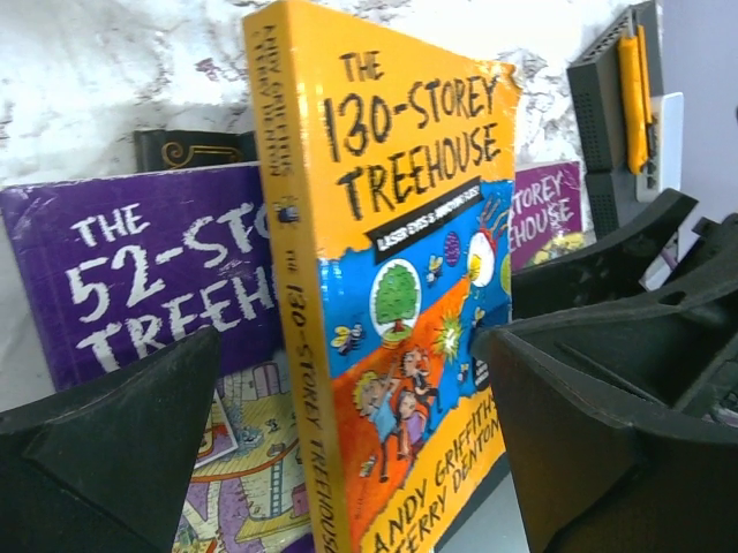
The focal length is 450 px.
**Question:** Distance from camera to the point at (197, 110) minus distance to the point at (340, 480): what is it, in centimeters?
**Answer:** By about 4.0 cm.

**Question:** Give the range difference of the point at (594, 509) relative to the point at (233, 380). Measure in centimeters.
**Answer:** That's about -7.4 cm.

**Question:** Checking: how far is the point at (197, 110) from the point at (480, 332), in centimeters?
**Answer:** That's roughly 15.4 cm.

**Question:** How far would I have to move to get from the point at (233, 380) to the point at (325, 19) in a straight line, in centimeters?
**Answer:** ~11.4 cm

